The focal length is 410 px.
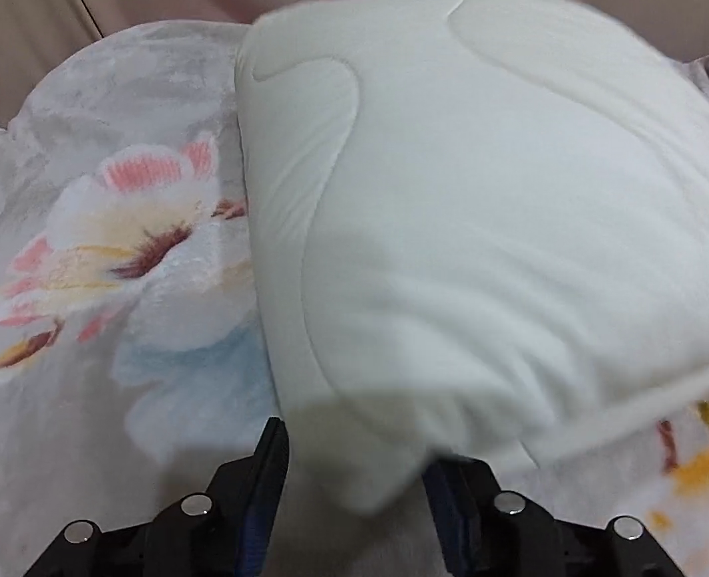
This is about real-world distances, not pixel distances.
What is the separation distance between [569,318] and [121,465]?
0.16m

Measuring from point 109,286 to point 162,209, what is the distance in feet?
0.22

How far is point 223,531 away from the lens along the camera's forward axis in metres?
0.07

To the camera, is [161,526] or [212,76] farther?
[212,76]

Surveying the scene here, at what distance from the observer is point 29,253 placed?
23.2 cm

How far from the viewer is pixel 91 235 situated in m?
0.23

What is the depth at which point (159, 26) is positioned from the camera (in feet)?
1.19

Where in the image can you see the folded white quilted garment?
(499,234)

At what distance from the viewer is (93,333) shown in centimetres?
17.7

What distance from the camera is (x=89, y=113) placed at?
0.32m

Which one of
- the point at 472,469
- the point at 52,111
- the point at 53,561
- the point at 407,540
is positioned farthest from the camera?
the point at 52,111

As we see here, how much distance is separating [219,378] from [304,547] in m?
0.08

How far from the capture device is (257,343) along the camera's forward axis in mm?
170

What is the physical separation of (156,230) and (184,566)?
219 millimetres

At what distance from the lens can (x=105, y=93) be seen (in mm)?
327

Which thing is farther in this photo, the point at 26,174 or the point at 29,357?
the point at 26,174

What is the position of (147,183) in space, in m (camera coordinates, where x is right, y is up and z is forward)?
(-0.148, 0.078, 0.263)

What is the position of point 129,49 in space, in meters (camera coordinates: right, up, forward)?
(-0.242, 0.266, 0.346)

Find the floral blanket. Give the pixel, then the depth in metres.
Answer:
(17, 354), 0.169 metres
